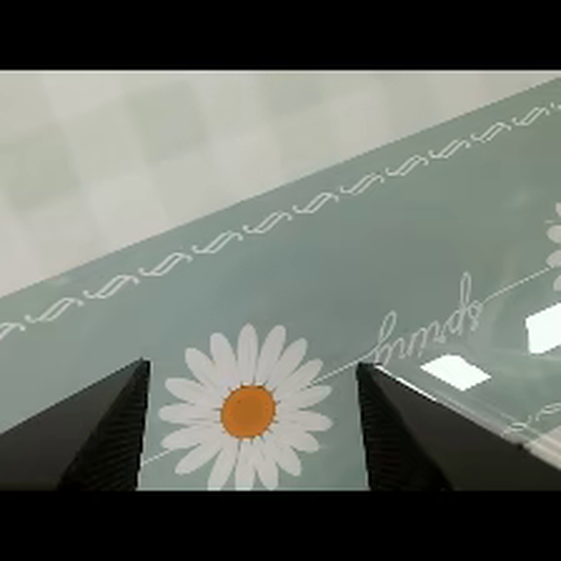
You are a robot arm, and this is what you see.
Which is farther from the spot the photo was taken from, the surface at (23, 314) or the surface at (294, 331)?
surface at (294, 331)
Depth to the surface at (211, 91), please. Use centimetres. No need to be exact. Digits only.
35
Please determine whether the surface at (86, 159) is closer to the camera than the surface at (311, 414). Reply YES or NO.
YES.
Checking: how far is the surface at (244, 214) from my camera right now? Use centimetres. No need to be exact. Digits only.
36
